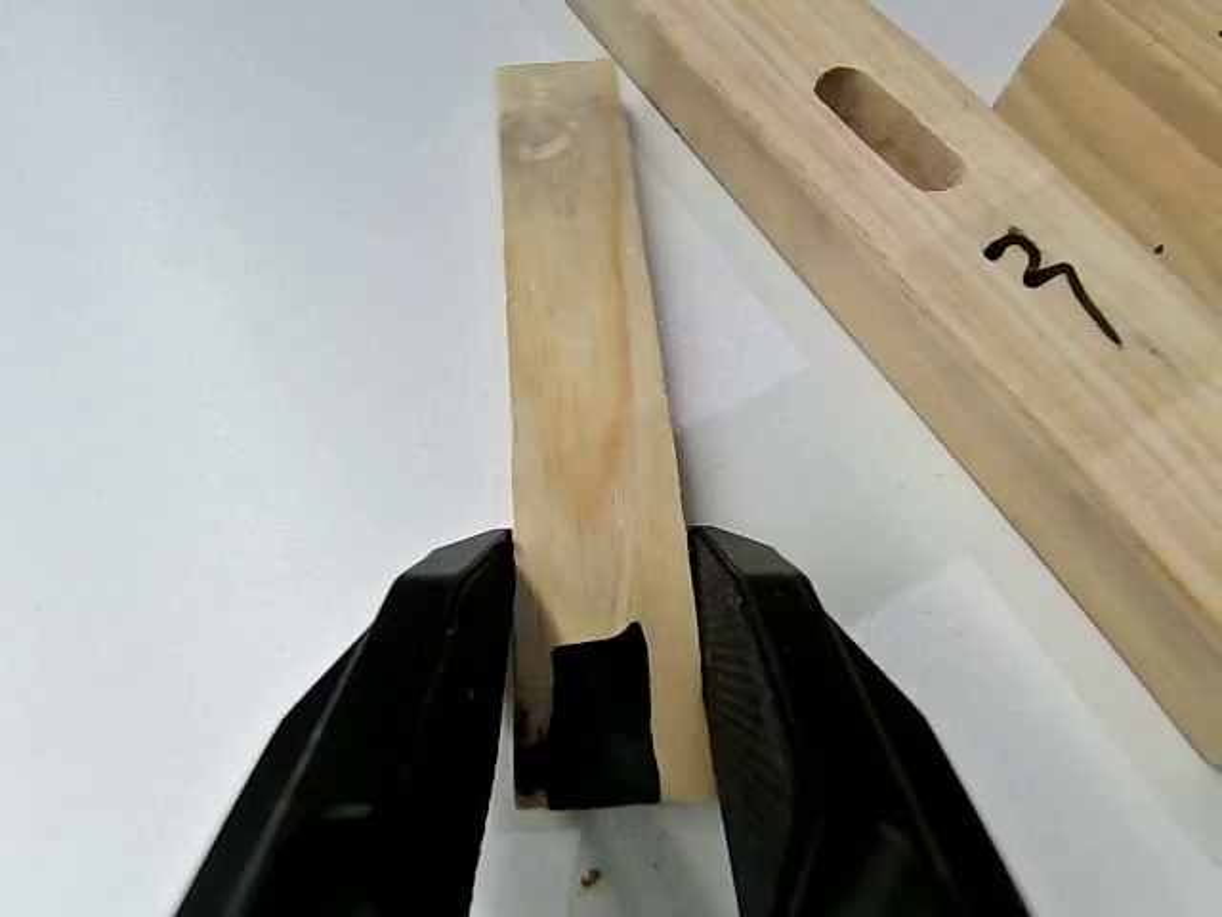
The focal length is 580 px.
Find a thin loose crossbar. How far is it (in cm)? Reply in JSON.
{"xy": [589, 383], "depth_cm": 10.2}
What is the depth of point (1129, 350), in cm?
9.6
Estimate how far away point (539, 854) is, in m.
0.088
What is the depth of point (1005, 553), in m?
0.108
